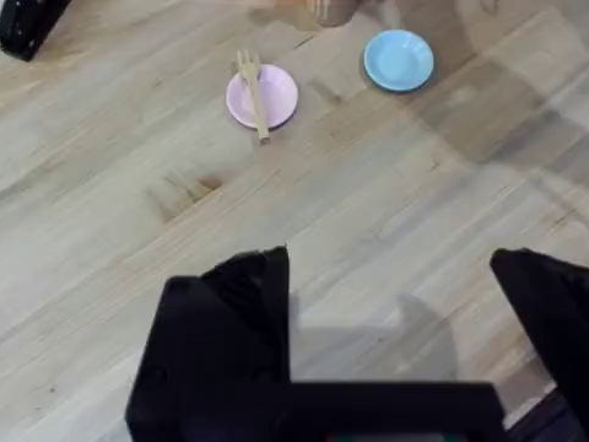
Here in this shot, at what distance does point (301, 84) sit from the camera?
0.513 m

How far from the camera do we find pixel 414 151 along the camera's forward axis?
1.612 feet

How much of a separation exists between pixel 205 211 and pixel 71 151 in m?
0.165

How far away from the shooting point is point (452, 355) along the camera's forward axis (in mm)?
432

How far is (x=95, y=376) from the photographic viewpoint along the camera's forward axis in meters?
0.423

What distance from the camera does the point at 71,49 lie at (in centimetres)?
52.3

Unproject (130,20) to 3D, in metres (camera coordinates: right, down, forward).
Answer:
(-0.196, -0.240, 0.535)

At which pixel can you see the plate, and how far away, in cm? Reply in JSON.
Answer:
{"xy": [274, 95], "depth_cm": 50.2}

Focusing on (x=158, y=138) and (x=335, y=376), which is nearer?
(x=335, y=376)

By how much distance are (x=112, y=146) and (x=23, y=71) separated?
146 millimetres

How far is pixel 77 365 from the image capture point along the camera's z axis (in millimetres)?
426

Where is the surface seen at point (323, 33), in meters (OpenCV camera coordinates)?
(0.034, -0.221, 0.532)

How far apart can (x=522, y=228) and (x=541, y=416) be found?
0.181m

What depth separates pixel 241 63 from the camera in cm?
51.5

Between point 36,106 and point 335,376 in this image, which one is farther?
point 36,106

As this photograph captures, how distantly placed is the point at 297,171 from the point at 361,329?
7.00 inches

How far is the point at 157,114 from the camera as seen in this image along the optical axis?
0.500 meters
